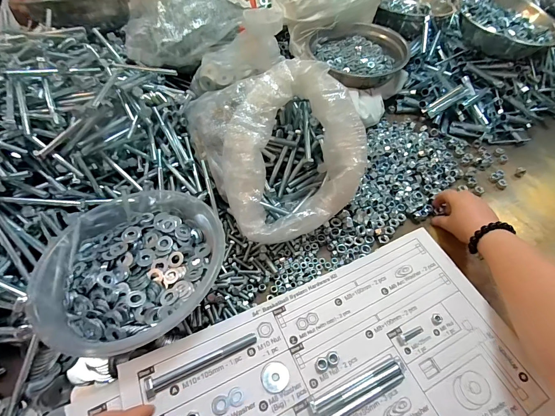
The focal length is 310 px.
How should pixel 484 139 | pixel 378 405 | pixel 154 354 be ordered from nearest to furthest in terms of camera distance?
1. pixel 378 405
2. pixel 154 354
3. pixel 484 139

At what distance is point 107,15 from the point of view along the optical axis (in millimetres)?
585

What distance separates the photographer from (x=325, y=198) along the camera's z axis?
407mm

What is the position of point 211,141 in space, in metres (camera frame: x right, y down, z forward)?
(-0.087, -0.090, 0.435)

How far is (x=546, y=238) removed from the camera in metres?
0.452

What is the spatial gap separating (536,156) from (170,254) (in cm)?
70.3

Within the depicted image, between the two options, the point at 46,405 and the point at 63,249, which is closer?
the point at 46,405

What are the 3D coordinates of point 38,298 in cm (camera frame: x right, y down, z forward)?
(-25.2, 9.7, 36.3)

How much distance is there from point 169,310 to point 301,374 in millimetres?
153

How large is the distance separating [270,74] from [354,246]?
0.862ft

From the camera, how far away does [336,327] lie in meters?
0.352

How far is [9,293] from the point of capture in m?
0.359

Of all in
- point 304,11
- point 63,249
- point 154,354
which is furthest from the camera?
point 304,11

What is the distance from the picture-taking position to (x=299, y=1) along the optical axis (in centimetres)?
66.4

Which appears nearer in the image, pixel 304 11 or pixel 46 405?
pixel 46 405

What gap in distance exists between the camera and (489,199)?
19.98 inches

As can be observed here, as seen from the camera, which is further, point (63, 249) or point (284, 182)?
point (284, 182)

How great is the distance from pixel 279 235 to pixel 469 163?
413mm

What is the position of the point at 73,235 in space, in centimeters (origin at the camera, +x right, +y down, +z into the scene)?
(-23.9, 3.3, 40.0)

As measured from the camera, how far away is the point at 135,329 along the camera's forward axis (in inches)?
13.11

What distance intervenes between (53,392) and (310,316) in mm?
265

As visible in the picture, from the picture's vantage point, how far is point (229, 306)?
0.389 metres

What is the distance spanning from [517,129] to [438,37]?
29.2 centimetres
